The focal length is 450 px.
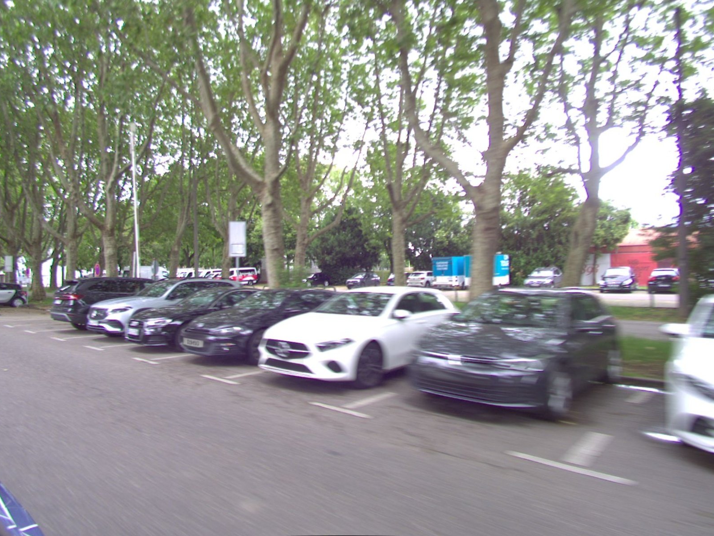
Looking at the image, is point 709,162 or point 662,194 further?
point 662,194

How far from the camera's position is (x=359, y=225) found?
50.9 m

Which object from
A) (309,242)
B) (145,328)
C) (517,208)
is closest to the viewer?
(145,328)

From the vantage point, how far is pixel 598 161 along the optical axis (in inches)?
639

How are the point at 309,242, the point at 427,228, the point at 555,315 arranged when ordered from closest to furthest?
1. the point at 555,315
2. the point at 309,242
3. the point at 427,228

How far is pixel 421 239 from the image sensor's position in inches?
1597

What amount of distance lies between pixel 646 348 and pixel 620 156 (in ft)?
36.3

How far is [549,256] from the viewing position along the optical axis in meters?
34.6

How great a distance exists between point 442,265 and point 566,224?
9908 millimetres

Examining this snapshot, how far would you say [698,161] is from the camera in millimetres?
13133

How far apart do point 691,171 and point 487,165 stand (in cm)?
800

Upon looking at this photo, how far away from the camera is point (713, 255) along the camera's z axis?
13.1 m

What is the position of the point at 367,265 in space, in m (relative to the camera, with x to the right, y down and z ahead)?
(1.08, -0.30, 48.17)

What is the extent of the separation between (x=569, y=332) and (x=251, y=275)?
55.0 m

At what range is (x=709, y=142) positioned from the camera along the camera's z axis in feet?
44.7

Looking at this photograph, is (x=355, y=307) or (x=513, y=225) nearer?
(x=355, y=307)

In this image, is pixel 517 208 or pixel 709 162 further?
pixel 517 208

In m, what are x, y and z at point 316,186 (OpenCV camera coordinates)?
(-2.76, -5.37, 30.11)

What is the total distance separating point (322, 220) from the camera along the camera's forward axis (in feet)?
184

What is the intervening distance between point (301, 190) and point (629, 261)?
83.7ft

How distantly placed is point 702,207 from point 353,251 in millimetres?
36364

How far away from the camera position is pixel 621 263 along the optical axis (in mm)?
34919

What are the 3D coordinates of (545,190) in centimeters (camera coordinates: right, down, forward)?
(883, -357, 2117)
